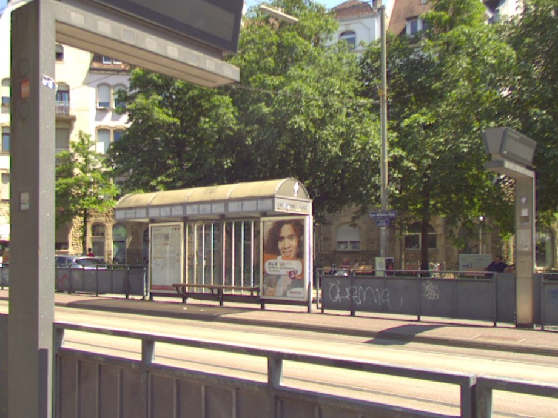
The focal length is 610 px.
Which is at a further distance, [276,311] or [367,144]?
[367,144]

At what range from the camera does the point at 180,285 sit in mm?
15576

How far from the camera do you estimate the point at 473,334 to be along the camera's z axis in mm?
10260

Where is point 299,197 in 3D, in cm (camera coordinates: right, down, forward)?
(42, -25, 1346)

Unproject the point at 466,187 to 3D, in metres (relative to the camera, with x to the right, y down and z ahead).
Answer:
(7.36, -0.80, 25.26)

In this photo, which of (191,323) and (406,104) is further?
(406,104)

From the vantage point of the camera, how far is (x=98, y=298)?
17.7 metres

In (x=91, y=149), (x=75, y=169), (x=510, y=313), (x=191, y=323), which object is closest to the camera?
(x=510, y=313)

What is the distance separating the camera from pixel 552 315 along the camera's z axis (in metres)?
10.8

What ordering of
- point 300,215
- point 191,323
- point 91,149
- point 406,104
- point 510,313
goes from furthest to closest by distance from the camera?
point 91,149 > point 406,104 > point 300,215 > point 191,323 > point 510,313

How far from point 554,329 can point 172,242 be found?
9.04 meters

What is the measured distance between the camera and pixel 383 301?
1249cm

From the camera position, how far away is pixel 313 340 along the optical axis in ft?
34.3

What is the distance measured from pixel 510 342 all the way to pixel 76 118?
40622mm

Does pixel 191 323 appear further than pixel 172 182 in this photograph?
No

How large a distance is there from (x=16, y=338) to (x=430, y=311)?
7687mm

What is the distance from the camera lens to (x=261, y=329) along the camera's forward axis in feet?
38.1

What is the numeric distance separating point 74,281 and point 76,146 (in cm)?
2451

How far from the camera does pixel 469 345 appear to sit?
9568 mm

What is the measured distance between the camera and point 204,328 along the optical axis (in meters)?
12.1

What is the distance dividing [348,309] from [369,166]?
492 inches

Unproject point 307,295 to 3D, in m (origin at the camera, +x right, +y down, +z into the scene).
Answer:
(0.59, 1.85, 13.37)

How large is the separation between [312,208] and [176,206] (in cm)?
317
